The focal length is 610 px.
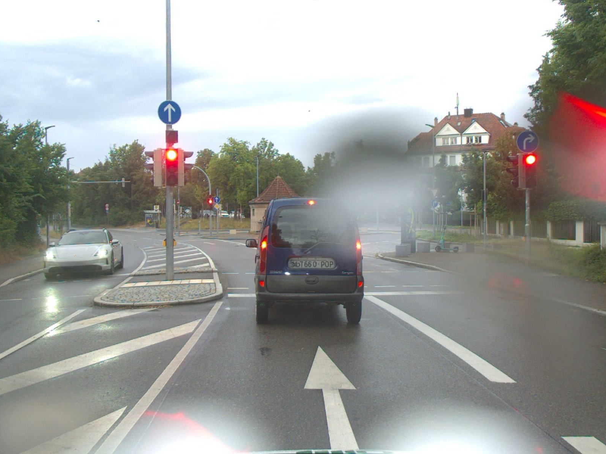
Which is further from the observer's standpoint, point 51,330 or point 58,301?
point 58,301

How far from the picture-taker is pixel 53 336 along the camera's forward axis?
858cm

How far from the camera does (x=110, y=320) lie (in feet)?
32.4

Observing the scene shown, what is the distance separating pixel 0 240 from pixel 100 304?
18173mm

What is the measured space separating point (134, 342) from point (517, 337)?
506 centimetres

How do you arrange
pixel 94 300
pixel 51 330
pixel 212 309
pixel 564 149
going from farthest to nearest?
1. pixel 564 149
2. pixel 94 300
3. pixel 212 309
4. pixel 51 330

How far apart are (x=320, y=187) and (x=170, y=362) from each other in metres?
72.2

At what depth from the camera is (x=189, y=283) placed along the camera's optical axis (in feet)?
48.4

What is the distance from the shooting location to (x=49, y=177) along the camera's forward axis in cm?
4002

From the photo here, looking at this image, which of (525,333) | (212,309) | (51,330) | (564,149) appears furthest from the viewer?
(564,149)

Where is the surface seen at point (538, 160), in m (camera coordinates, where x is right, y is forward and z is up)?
(15.72, 40.52, 4.21)

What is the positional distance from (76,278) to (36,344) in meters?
10.6

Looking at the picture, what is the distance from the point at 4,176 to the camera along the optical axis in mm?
24677

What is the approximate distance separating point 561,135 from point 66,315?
13.8m

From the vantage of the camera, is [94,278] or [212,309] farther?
[94,278]

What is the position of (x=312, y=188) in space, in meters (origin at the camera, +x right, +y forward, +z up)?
(1.23, 79.34, 4.69)

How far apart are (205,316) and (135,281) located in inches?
276

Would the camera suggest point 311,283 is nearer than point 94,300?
Yes

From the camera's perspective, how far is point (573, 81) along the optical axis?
16.2 metres

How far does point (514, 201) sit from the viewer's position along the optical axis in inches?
1739

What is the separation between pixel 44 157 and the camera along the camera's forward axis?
133ft

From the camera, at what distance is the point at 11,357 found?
743 cm

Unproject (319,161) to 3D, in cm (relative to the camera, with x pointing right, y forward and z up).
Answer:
(220, 7951, 813)
